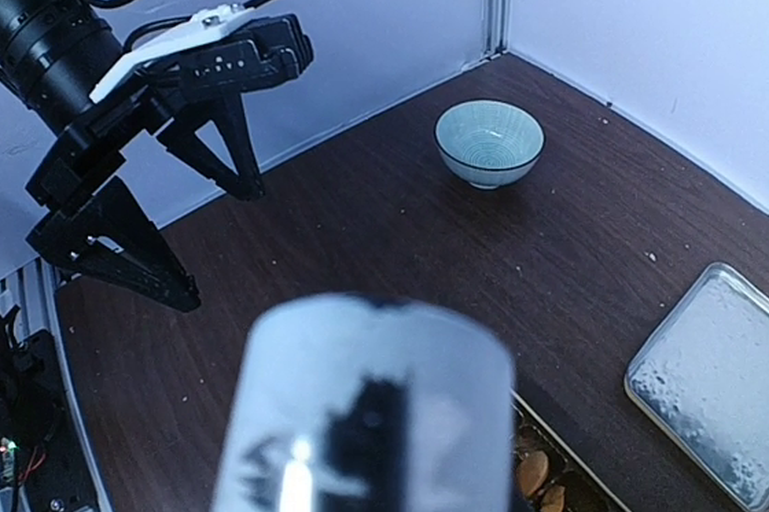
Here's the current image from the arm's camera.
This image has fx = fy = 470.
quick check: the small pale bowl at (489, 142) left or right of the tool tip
right
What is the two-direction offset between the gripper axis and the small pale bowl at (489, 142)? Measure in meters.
right by 0.129, down by 0.054
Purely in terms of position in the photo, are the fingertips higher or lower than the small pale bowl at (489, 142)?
lower
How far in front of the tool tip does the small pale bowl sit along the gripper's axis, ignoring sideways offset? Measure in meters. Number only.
0.424
